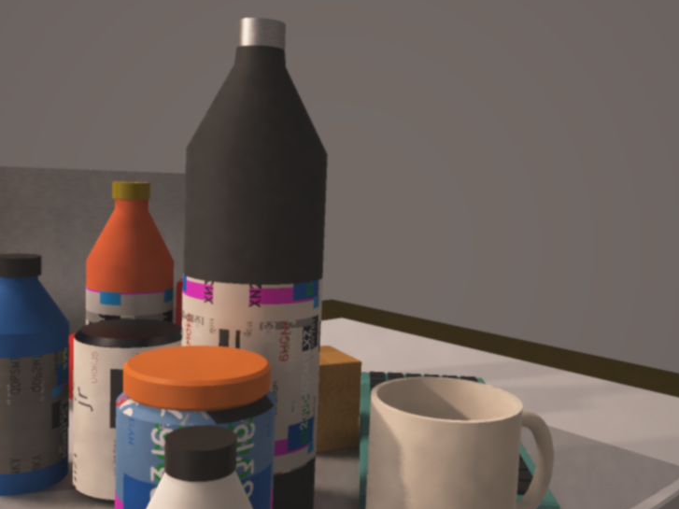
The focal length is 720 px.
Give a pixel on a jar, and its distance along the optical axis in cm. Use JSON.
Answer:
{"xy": [192, 400], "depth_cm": 34.2}

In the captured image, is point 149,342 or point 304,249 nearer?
point 304,249

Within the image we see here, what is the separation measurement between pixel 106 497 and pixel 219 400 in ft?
0.59

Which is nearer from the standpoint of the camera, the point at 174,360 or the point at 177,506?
the point at 177,506

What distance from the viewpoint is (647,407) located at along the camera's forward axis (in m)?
0.74

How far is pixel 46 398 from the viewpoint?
1.593 ft

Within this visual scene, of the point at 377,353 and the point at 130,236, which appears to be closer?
the point at 130,236

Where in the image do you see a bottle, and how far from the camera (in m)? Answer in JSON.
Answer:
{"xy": [261, 246], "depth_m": 0.415}

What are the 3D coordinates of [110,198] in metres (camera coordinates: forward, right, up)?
(0.988, -0.314, 0.077)

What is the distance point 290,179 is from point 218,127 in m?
0.05

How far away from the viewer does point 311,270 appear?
437 mm

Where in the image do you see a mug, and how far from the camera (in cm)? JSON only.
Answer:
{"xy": [450, 455], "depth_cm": 36.6}

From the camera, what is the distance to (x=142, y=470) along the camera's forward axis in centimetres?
34.6

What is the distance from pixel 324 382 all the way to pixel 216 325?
0.17m

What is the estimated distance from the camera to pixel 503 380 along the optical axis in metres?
0.82

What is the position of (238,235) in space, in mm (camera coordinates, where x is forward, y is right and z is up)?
(414, -58, 11)

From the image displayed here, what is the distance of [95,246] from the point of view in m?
0.57

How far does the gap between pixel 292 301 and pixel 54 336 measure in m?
0.18

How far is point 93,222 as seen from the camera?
97.4 cm

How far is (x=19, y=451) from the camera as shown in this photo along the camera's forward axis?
47.8cm
